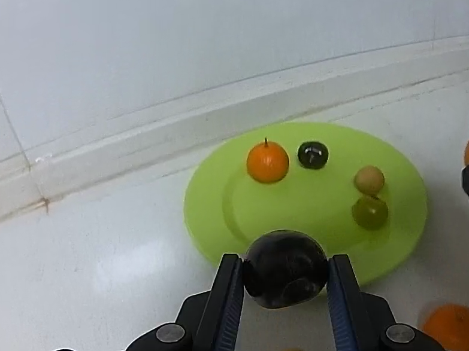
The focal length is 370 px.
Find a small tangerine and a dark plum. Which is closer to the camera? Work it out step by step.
Small tangerine: pixel (266, 162), depth ≈ 34.0 cm
Dark plum: pixel (286, 269), depth ≈ 11.1 cm
Depths: 11.1 < 34.0
Closer: dark plum
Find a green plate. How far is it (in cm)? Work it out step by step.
Pixel: (223, 194)
Edges: (189, 183), (428, 215)
Size in the image = √((428 - 189)² + (215 - 183)²) = 241 px
True size ≈ 21.7 cm
Distance from the camera = focal length · true size / size in the image = 370 · 21.7 / 241 = 33.3 cm
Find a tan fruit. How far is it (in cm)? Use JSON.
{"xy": [368, 179], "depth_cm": 32.6}
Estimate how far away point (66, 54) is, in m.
0.30
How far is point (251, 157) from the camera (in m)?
0.34
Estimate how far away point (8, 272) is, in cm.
27.3
